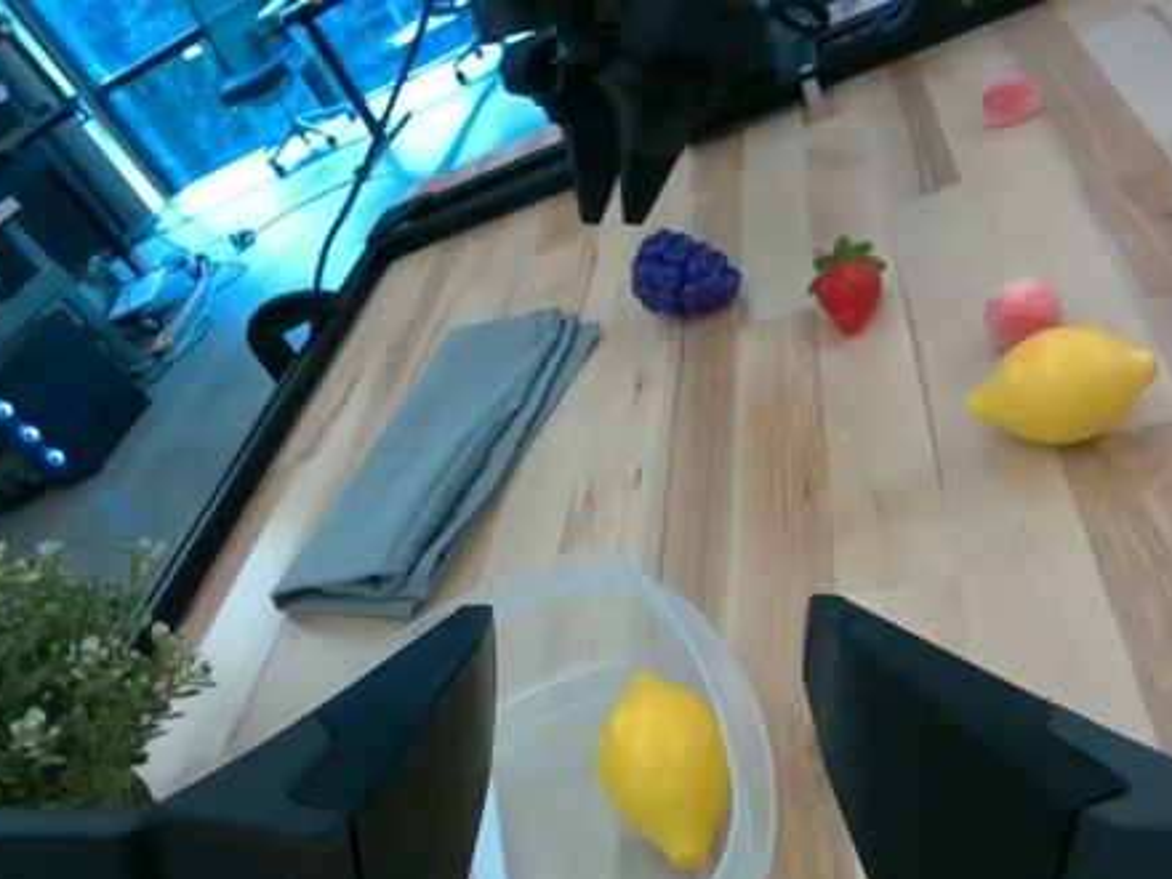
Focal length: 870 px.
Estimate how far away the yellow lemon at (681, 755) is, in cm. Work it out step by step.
True size ≈ 4.3 cm
Opposite edges: (625, 819), (715, 717)
Size in pixels = sqrt((715 - 625)^2 + (819 - 717)^2) = 136 px
Depth = focal length * true size / size in pixels = 870 * 4.3 / 136 = 27.5 cm
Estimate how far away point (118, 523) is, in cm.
278.6
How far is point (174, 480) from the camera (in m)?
2.831
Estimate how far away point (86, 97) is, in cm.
443.3
